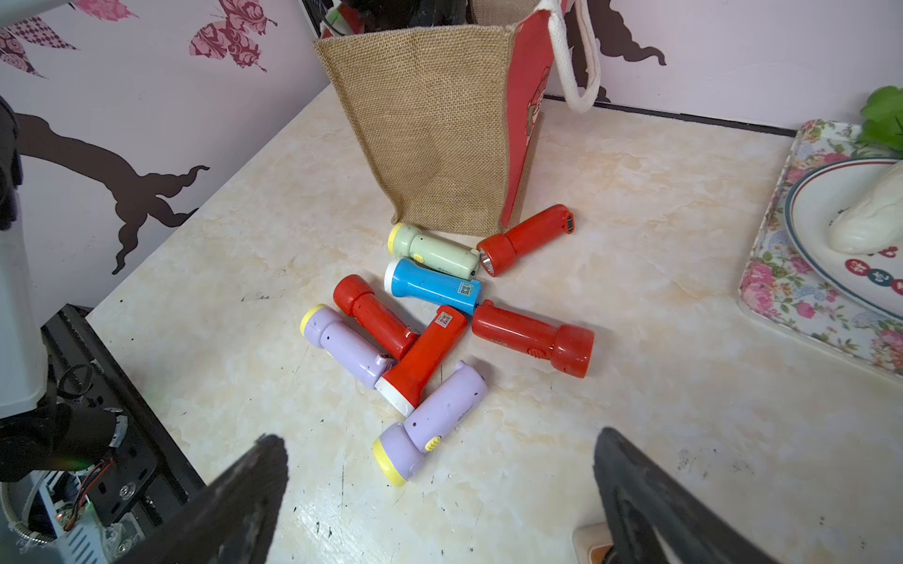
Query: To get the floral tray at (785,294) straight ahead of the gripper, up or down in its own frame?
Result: Move the gripper down.
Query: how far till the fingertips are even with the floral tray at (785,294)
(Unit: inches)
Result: Roughly 8.6 in ahead of the tips.
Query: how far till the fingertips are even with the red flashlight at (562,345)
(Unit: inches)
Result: Roughly 7.2 in ahead of the tips.
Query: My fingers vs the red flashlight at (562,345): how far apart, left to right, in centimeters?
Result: It's 11.7 cm right.
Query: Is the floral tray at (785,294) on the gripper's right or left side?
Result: Going by the photo, right.
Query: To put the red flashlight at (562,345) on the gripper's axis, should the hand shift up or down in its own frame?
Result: Move down.
